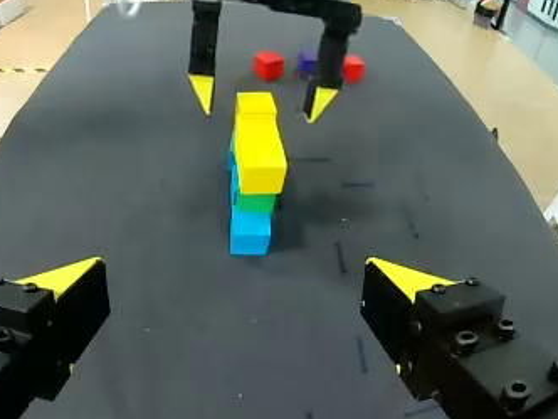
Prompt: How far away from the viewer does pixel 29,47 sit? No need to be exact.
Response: roughly 1868 millimetres

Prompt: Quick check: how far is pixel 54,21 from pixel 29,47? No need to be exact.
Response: roughly 501 millimetres

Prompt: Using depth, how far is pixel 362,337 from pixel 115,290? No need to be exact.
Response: roughly 195 millimetres

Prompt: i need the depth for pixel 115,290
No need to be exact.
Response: roughly 256 millimetres

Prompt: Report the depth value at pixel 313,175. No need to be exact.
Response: roughly 369 millimetres

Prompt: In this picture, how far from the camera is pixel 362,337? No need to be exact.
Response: roughly 263 millimetres

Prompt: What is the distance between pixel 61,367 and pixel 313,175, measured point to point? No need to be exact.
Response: roughly 320 millimetres

